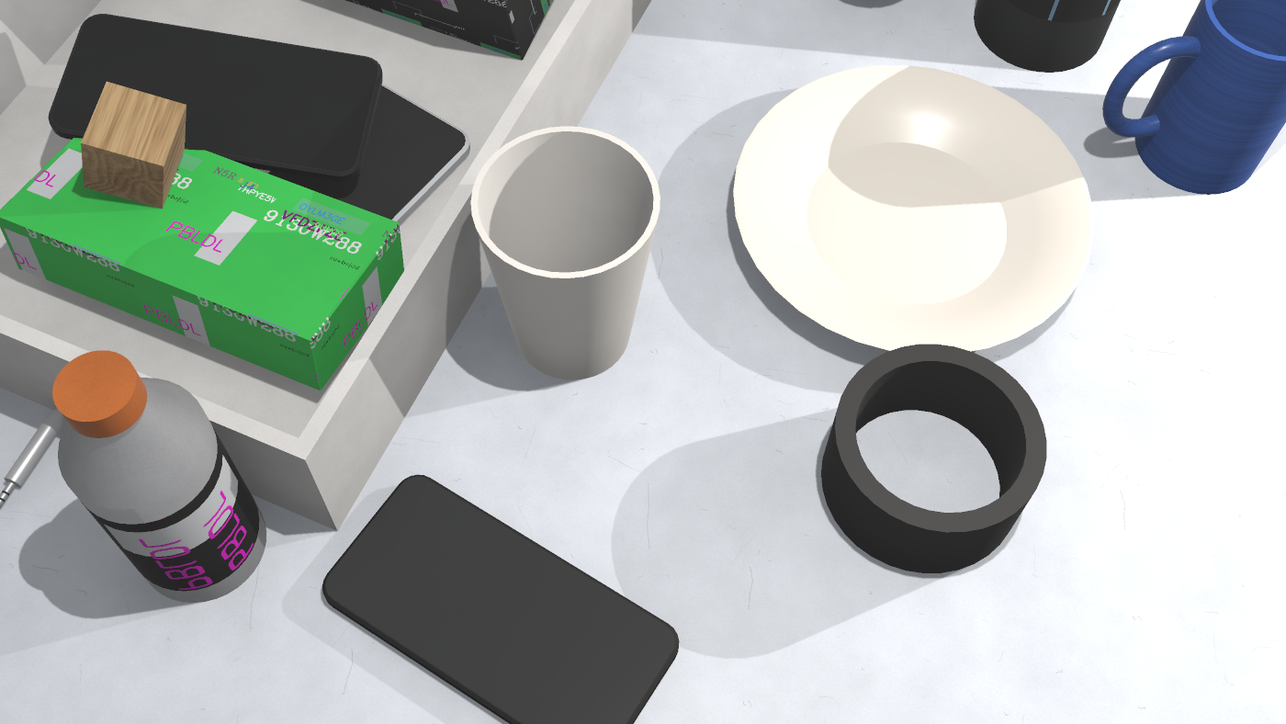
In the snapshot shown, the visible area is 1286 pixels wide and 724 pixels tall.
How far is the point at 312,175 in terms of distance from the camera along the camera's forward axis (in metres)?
0.69

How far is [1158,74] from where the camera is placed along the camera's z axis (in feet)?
2.54

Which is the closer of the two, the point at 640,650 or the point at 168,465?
the point at 168,465

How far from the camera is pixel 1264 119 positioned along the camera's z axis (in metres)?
0.68

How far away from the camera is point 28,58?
74.7cm

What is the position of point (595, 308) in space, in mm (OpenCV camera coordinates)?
(-21, -24, 599)

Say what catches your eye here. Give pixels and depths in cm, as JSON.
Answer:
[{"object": "box", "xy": [215, 258], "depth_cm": 63.7}]

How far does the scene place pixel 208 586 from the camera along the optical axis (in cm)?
59.4

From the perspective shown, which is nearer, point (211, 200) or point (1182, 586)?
point (1182, 586)

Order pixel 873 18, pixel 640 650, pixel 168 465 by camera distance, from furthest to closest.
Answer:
pixel 873 18
pixel 640 650
pixel 168 465

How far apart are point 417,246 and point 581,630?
0.23 metres

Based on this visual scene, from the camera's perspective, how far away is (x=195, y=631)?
0.60 meters

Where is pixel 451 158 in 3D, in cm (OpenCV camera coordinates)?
(-10.3, -10.9, 72.2)

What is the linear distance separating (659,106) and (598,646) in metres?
0.32

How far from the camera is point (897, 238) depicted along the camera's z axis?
70.9 centimetres

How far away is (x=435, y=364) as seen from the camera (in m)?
0.67

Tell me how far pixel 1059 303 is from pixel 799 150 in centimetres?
16.1

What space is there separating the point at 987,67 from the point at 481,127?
0.29 meters
